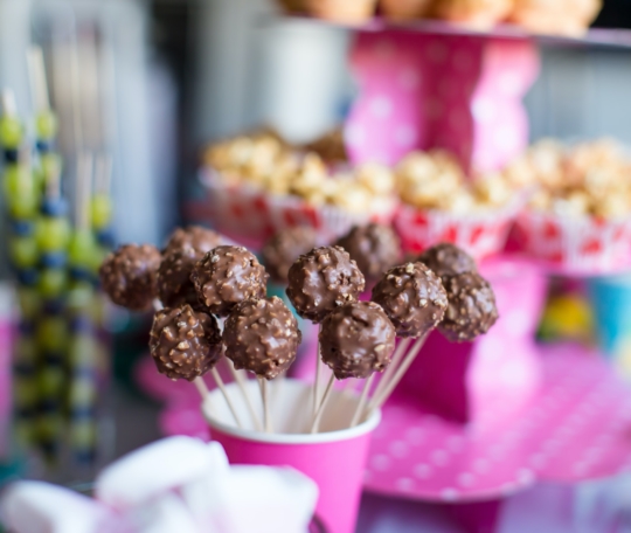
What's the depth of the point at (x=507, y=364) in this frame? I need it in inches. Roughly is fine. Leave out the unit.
30
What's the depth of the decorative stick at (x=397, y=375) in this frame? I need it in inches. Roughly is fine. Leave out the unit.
21
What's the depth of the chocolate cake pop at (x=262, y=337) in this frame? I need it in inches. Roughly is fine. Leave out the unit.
19
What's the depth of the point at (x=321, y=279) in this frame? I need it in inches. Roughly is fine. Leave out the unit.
19
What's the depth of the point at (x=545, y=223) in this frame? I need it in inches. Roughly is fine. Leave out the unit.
29
